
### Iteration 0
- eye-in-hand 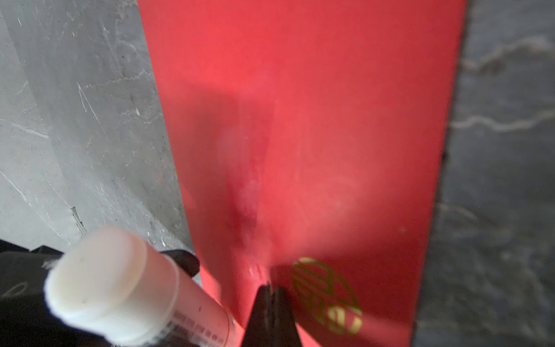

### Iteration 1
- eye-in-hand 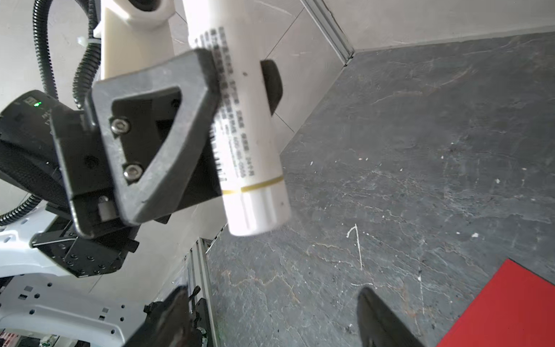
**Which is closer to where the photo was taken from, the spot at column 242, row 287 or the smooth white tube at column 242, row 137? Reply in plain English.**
The smooth white tube at column 242, row 137 sits closer.

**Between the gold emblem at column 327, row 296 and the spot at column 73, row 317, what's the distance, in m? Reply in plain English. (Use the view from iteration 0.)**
About 0.067 meters apart.

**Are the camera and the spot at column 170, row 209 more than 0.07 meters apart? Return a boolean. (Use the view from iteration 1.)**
True

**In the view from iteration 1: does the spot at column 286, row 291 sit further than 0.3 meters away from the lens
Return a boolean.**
True

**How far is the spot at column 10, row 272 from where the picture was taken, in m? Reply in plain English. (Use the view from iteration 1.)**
Close to 0.240 meters.

